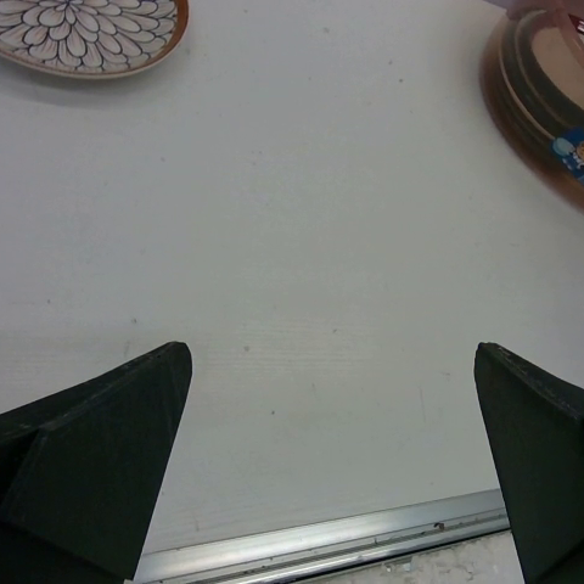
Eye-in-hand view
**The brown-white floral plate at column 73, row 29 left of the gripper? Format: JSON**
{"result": true}

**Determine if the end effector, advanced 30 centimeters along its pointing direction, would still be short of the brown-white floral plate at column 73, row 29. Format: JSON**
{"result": true}

